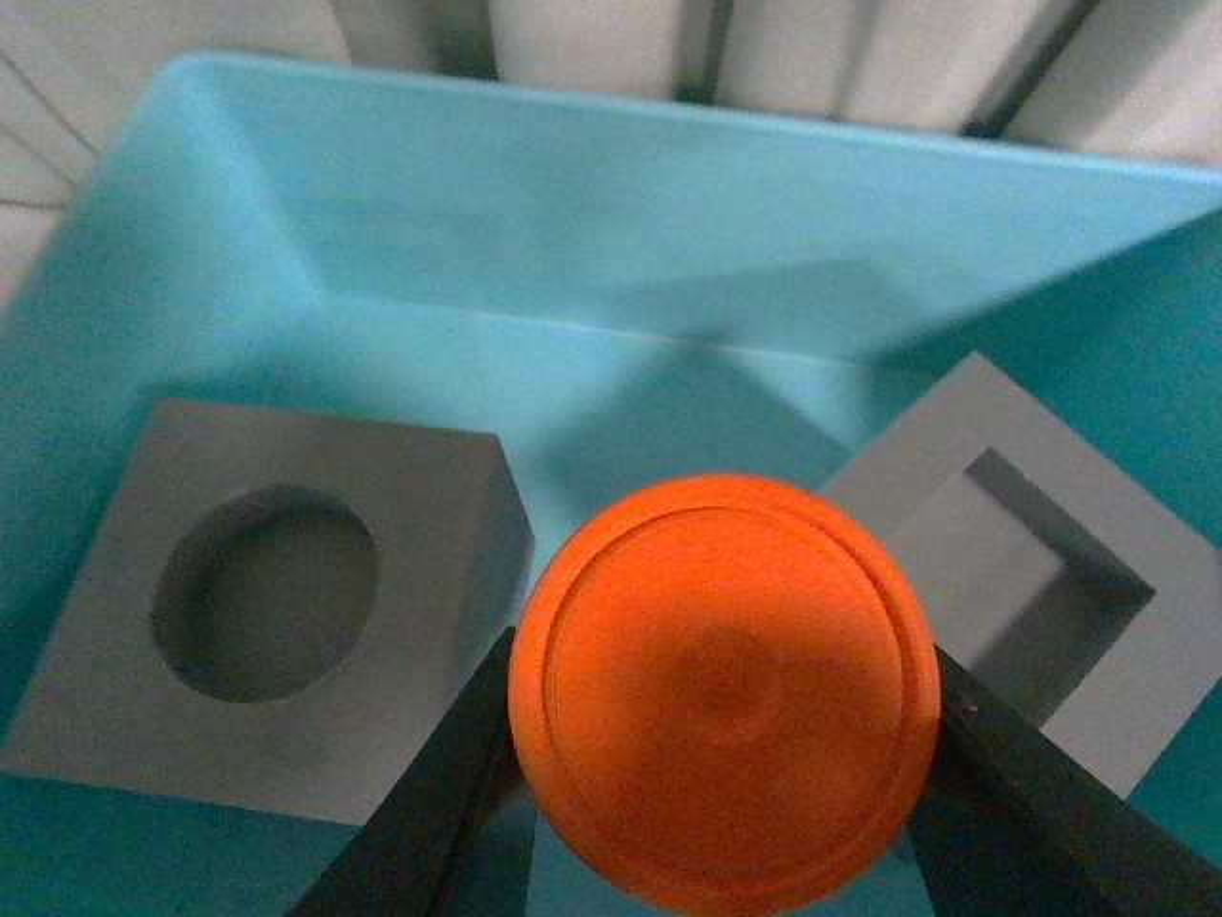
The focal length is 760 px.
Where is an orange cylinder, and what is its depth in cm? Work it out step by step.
Position in the image: (722, 673)
Edge pixels: (510, 694), (938, 694)
Apparent span = 938 - 510 = 428 px
True span ≈ 4.5 cm
Depth = focal length × true span / apparent span = 760 × 4.5 / 428 = 8.0 cm
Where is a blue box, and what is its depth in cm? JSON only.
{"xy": [646, 291], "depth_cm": 27.3}
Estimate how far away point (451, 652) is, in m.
0.162
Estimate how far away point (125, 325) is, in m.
0.208
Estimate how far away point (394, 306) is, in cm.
30.2
